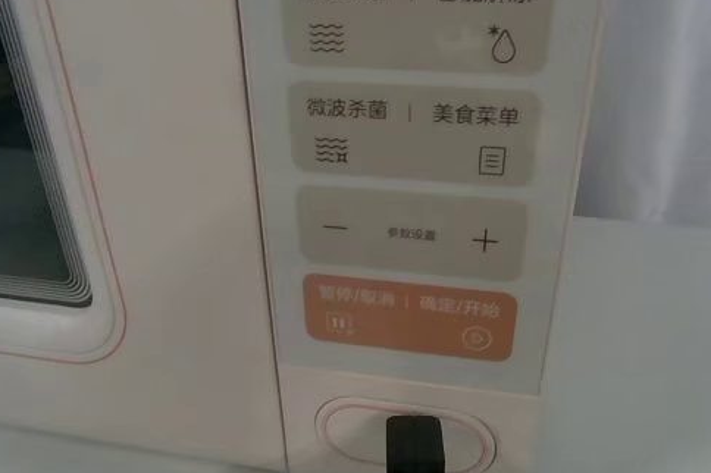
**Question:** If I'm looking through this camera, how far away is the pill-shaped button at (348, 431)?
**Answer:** Depth: 0.186 metres.

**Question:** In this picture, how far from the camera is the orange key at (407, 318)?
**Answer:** Roughly 0.160 metres from the viewpoint.

